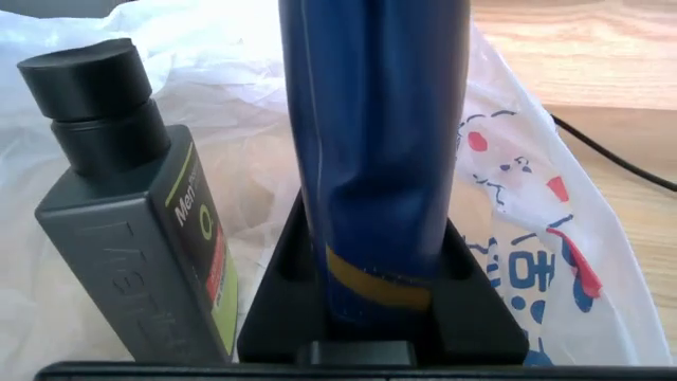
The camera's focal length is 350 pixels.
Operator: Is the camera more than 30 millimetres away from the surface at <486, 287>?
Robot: Yes
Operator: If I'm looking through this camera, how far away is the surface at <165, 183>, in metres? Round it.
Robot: Roughly 0.11 metres
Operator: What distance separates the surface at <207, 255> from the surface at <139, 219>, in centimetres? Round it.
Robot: Roughly 4 centimetres
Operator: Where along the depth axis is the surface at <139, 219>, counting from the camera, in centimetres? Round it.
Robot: Roughly 10 centimetres
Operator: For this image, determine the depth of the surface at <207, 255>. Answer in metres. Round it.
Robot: Roughly 0.13 metres
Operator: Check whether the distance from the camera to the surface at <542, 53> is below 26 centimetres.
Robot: No
